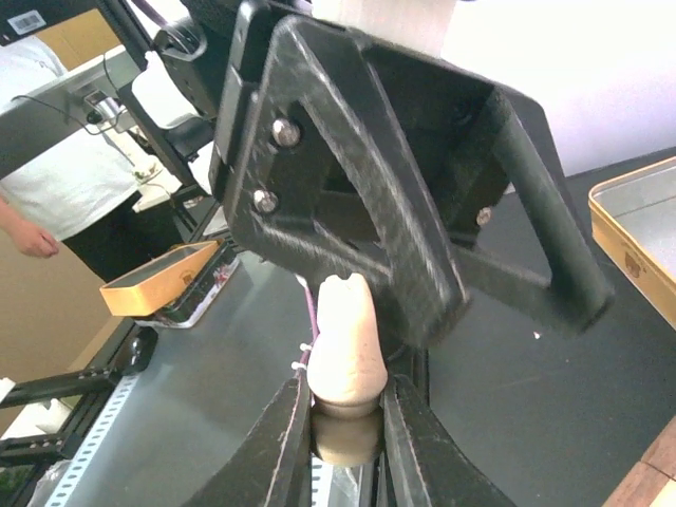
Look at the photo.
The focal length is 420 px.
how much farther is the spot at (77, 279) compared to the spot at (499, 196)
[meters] 2.089 m
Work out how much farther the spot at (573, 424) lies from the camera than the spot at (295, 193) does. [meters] 0.208 m
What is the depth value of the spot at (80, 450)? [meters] 0.581 m
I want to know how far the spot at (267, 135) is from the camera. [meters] 0.112 m
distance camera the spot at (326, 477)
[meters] 0.387 m
